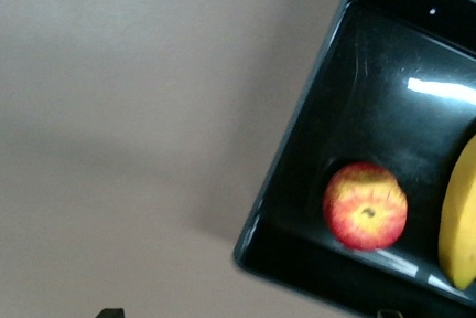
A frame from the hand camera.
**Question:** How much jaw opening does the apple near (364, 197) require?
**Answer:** 0.068 metres

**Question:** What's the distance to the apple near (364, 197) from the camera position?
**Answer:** 0.341 metres

